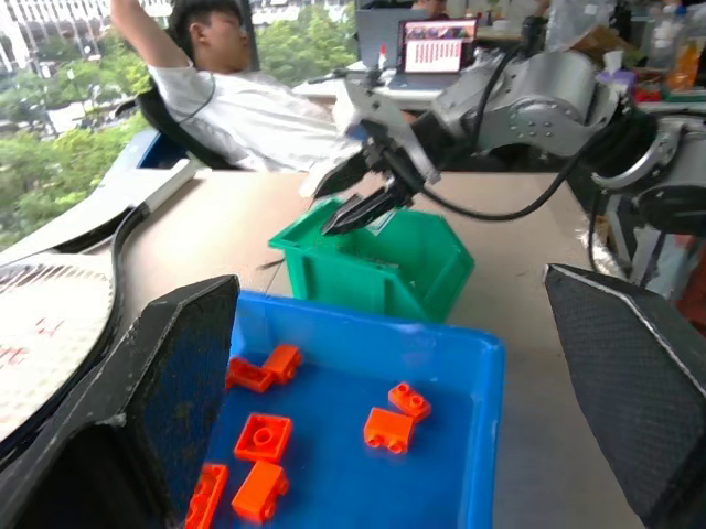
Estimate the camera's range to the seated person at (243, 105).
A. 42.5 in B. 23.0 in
A.
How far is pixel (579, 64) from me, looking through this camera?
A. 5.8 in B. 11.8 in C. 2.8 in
B.
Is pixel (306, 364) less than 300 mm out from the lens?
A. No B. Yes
A.
